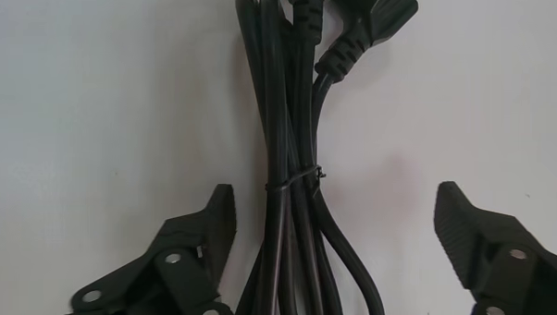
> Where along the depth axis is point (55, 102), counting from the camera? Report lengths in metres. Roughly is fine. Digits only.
0.15
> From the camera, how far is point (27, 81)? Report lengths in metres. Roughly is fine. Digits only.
0.15
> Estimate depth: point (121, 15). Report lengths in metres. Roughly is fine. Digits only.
0.16
